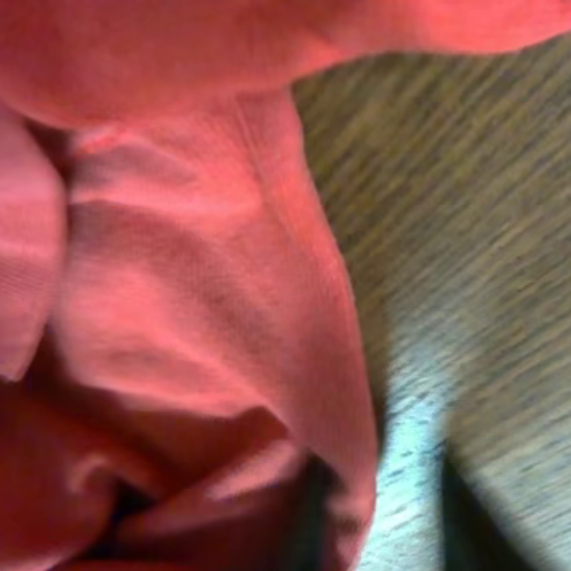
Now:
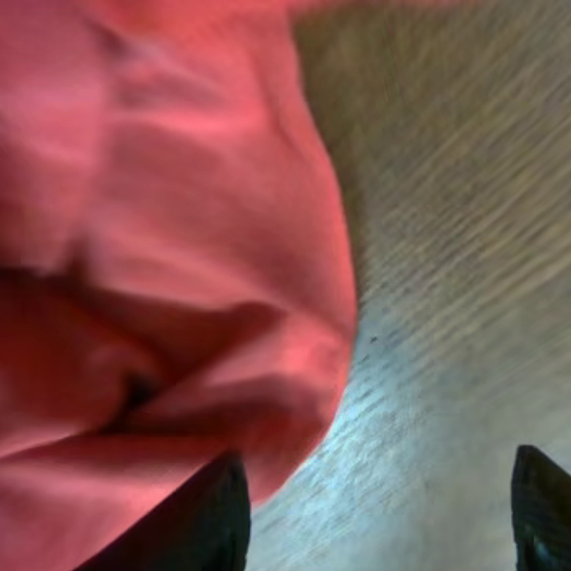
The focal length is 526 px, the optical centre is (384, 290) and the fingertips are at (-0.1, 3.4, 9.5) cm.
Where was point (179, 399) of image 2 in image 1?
[177, 515]
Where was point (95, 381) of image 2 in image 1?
[79, 499]
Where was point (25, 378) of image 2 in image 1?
out of view
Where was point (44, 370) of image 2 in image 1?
[12, 493]
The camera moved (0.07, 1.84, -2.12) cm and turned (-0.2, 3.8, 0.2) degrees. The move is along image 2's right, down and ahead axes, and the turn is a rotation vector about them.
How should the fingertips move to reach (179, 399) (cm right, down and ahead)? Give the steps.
In image 1: (177, 515)
Lens distortion: small
Without the rotation = (177, 515) rotated by (0.2, -3.8, -0.2) degrees = (137, 520)
Disparity in y = 520 - 399 = 121 px
Pixels from centre = 520 - 290 = 230 px
Depth = (focal length * move down - pixels from centre * move ahead) / disparity = (526 * 1.84 - 230 * (-2.12)) / 121 = (967.84 - (-487.6)) / 121 = 1455.44 / 121 = 12.0 cm
Right of the camera = (x - centre x) * depth / focal length = (179 - 384) * 12.0 / 526 = -4.7 cm
Down from the camera = (y - centre y) * depth / focal length = (399 - 290) * 12.0 / 526 = 2.5 cm
From the fingertips = (right, down, depth) - fingertips = (-4.7, 2.5, 12.0) - (-0.1, 3.4, 9.5) = (-4.6, -0.9, 2.5) cm
Is that point where the fingertips would close? no
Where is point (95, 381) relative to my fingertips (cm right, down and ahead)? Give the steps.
In image 1: (79, 499)
Lens distortion: small
Without the rotation = (79, 499) rotated by (0.2, -3.8, -0.2) degrees = (32, 507)
Disparity in y = 507 - 381 = 126 px
Pixels from centre = 507 - 290 = 217 px
Depth = (focal length * move down - pixels from centre * move ahead) / disparity = (526 * 1.84 - 217 * (-2.12)) / 126 = (967.84 - (-460.04)) / 126 = 1427.88 / 126 = 11.3 cm
Right of the camera = (x - centre x) * depth / focal length = (95 - 384) * 11.3 / 526 = -6.2 cm
Down from the camera = (y - centre y) * depth / focal length = (381 - 290) * 11.3 / 526 = 2.0 cm
From the fingertips = (right, down, depth) - fingertips = (-6.2, 2.0, 11.3) - (-0.1, 3.4, 9.5) = (-6.1, -1.4, 1.8) cm
Is that point where the fingertips would close? no
